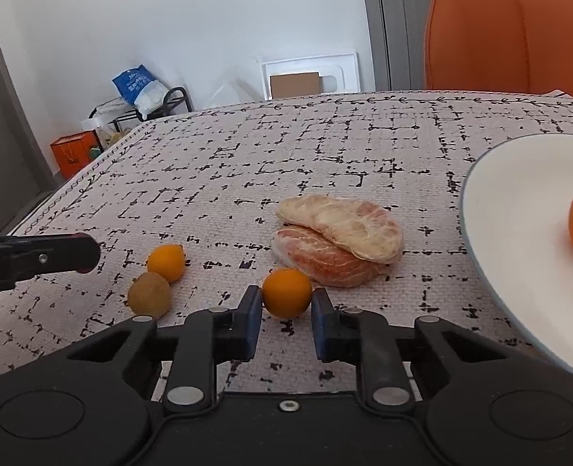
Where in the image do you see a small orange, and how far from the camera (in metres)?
(286, 293), 0.133 metres

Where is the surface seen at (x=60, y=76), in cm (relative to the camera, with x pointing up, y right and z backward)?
(104.5, -156.6, -187.7)

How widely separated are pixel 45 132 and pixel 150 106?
1285 mm

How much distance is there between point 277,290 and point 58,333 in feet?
0.550

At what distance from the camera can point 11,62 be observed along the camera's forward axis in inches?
69.63

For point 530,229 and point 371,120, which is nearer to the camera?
point 530,229

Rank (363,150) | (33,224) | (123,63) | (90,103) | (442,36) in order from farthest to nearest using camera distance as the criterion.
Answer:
(90,103)
(123,63)
(442,36)
(33,224)
(363,150)

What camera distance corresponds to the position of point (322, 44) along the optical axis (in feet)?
4.743

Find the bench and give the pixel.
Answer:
(326, 154)

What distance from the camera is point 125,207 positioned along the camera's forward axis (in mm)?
297

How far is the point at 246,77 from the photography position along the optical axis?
5.402 feet

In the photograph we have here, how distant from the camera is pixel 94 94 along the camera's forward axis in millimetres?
1911

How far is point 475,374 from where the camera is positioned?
6.0cm

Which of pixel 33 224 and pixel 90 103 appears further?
pixel 90 103

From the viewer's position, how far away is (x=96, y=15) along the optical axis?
5.098 feet

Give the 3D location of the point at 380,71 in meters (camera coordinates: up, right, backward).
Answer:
(0.736, 0.435, -1.449)

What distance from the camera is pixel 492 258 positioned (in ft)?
0.456

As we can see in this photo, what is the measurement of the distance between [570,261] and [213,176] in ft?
0.932

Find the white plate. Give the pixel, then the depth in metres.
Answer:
(514, 205), 0.177 metres

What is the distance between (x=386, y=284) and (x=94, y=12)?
2235mm
